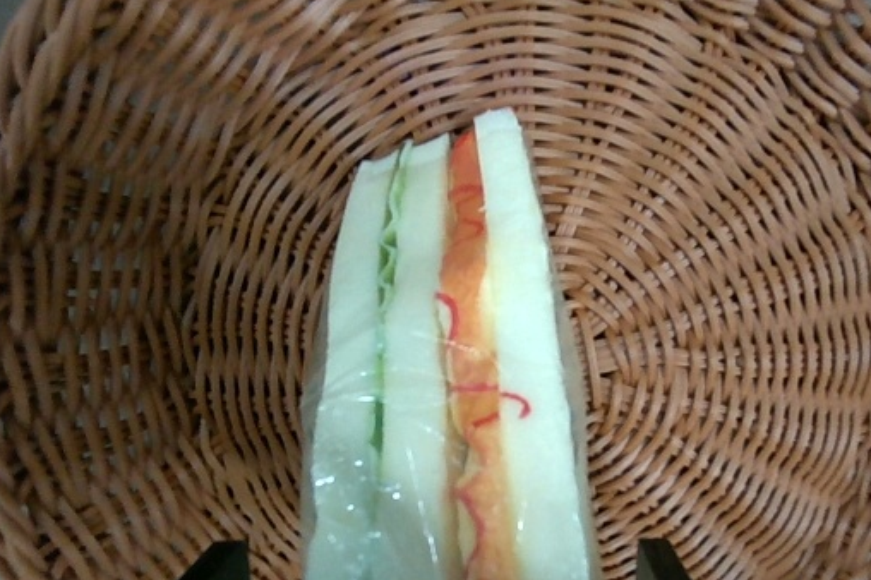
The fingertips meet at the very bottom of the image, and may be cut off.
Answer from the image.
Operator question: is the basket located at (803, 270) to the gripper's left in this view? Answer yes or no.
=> No
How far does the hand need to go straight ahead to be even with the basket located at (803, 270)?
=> Estimated 4.3 cm.
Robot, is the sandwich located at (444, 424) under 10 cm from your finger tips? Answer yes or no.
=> Yes
